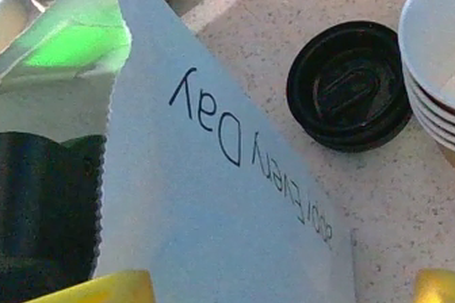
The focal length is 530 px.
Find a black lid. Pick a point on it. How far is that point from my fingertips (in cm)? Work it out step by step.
Where the fingertips would meet: pixel (282, 296), depth: about 9.3 cm
Black lid: pixel (345, 84), depth: about 37.9 cm
Forward = object depth - fingertip depth = 37.9 - 9.3 = 28.6 cm
Right of the fingertips: about 5.0 cm
Down from the fingertips: about -4.6 cm
Total distance = sqrt(forward^2 + right^2 + down^2) = sqrt(28.6^2 + 5.0^2 + (-4.6)^2) = 29.4 cm
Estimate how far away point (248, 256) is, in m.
0.159
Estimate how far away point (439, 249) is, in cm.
33.7
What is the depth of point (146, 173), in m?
0.121
